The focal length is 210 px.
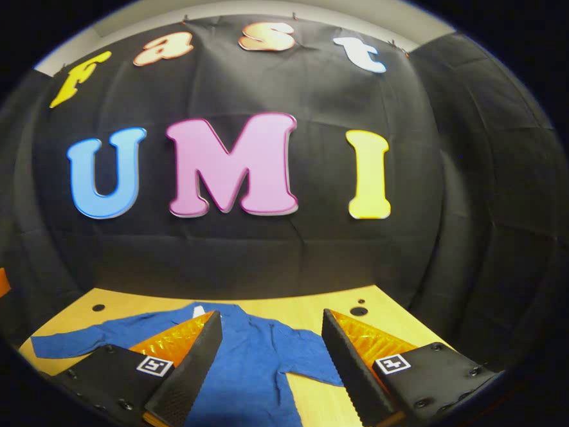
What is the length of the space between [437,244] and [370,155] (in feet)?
1.781

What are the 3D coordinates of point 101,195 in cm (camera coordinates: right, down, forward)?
(-61.0, -8.4, 49.0)

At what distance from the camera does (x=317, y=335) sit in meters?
0.428

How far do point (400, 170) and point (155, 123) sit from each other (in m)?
0.840

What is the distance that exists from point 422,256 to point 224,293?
81.1 centimetres

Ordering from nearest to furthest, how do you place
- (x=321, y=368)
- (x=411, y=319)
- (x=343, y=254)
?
(x=321, y=368) → (x=411, y=319) → (x=343, y=254)

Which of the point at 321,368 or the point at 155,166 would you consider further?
the point at 155,166

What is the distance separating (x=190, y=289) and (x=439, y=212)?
3.412ft

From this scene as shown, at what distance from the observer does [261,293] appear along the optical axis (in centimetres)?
63.2

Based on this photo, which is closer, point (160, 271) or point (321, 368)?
point (321, 368)

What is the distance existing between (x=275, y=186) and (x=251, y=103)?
300 millimetres

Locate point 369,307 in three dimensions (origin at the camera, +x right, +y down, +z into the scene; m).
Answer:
(0.268, 0.321, 0.534)

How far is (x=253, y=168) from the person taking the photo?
1.809 ft

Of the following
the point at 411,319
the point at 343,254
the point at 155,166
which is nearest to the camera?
the point at 411,319

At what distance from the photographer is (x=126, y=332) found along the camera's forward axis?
1.146 ft

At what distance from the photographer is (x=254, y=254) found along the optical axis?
1.977 feet

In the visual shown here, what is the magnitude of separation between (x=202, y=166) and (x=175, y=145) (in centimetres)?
12.1

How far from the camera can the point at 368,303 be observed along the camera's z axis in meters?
0.557

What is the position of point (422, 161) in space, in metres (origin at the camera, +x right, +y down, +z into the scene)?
(0.545, -0.238, 0.659)

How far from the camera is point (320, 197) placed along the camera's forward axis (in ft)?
1.974

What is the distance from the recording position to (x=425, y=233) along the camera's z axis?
0.709 m

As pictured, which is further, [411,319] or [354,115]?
[354,115]

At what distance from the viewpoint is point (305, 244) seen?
2.033ft
